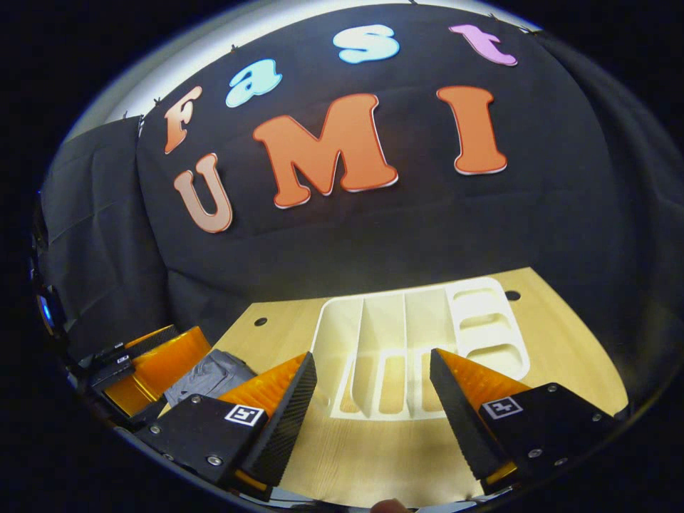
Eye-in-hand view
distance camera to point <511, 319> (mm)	264
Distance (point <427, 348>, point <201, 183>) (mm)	907
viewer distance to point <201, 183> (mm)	671
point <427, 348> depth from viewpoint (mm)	445
